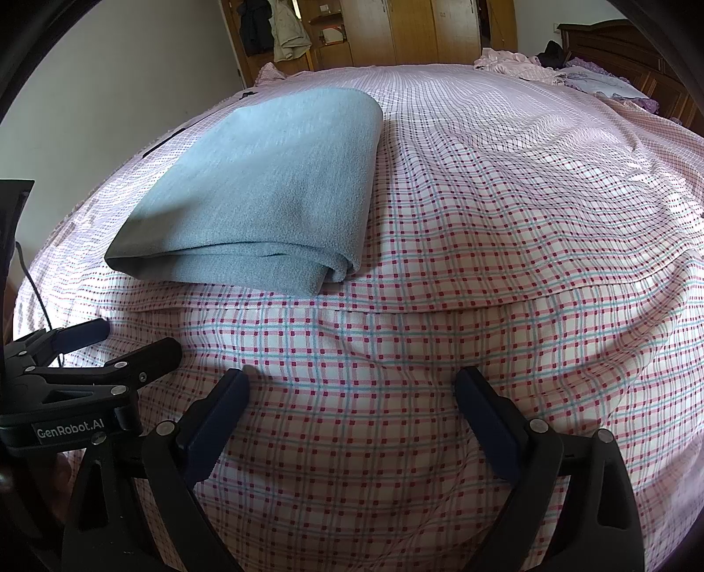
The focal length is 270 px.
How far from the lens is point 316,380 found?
10.5cm

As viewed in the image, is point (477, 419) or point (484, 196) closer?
point (477, 419)

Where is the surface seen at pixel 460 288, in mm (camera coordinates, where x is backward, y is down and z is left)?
(-113, -3, -49)

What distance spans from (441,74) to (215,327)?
0.823 m

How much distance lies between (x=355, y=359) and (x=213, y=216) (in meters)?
0.092

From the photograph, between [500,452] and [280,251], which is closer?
[500,452]

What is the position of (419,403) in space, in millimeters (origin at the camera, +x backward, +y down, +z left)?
(-95, 41, -27)

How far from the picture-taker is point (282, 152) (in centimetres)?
14.0

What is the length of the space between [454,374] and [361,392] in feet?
0.125

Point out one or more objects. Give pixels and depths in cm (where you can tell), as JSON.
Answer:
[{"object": "dark wooden headboard", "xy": [624, 44]}, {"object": "pants", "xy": [273, 185], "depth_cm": 12.1}]

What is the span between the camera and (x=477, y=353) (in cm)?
10.2

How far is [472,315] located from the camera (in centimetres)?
10.7

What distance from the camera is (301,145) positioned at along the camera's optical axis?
14.2 centimetres

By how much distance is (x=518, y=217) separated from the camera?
0.130 meters

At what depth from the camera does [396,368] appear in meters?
0.103

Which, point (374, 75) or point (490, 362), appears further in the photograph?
point (374, 75)

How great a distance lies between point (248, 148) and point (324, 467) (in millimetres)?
185

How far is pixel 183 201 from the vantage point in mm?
127
